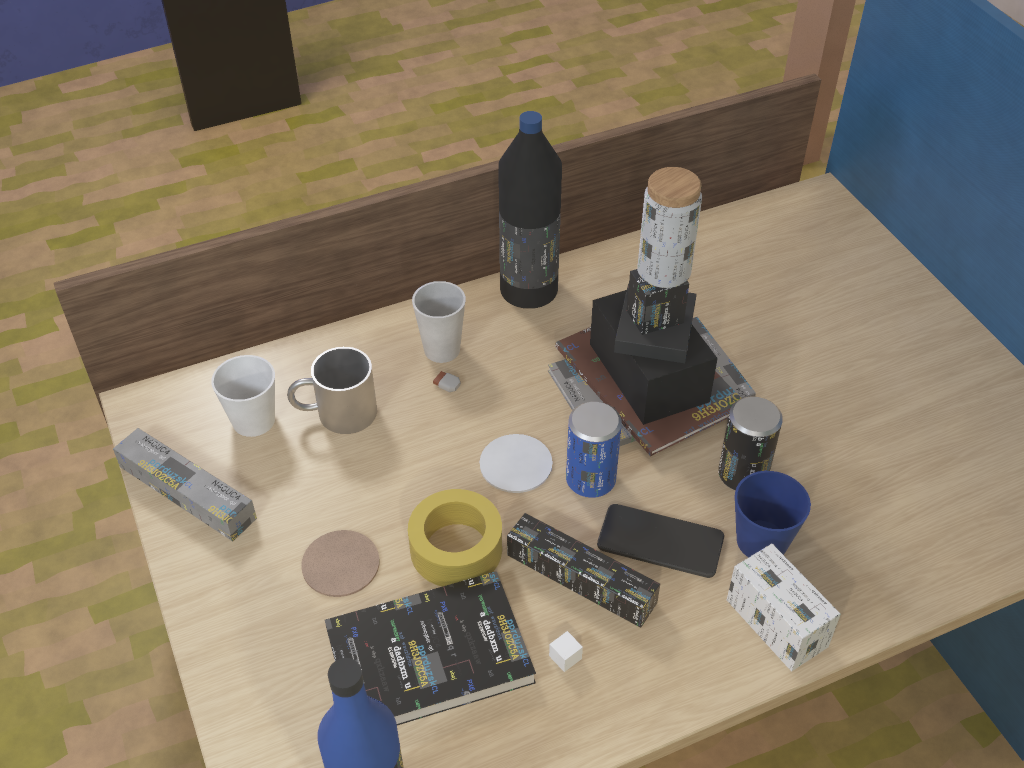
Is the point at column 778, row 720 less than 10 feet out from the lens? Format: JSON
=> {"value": true}
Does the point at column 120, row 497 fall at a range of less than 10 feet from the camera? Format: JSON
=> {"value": true}
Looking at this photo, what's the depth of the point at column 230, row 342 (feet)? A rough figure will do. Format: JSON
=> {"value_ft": 6}
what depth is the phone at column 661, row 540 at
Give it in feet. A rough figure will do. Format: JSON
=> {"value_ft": 5}
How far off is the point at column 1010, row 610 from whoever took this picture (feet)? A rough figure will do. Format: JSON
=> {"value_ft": 6}
